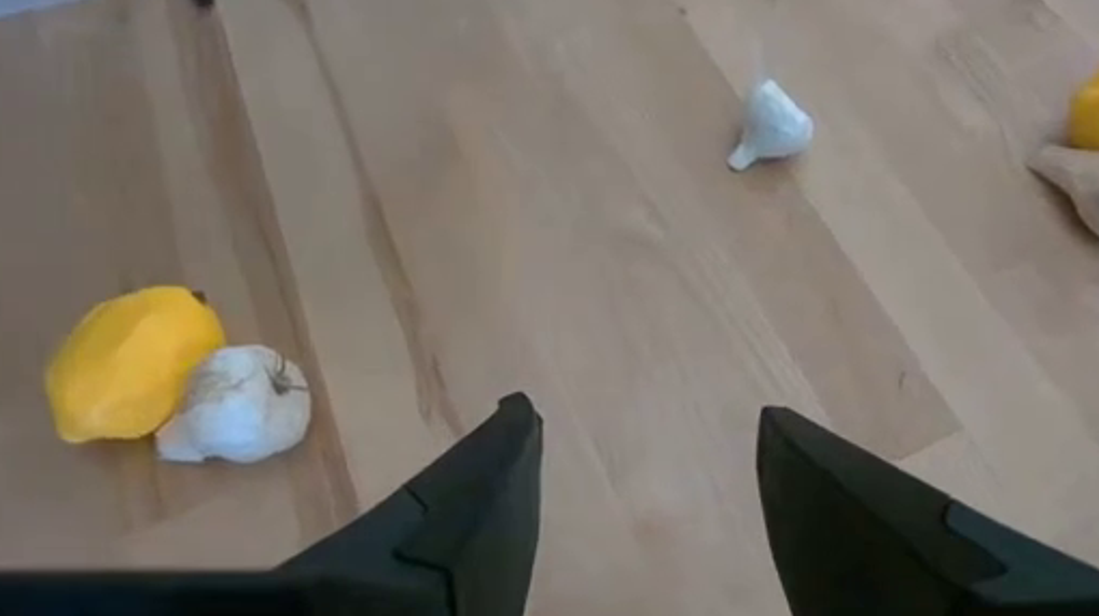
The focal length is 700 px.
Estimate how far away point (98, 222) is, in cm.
33.0
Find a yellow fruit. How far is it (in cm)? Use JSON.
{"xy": [130, 352], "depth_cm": 25.5}
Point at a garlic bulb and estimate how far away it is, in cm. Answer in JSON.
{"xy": [240, 421], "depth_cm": 25.2}
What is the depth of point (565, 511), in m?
0.271
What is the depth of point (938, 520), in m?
0.070
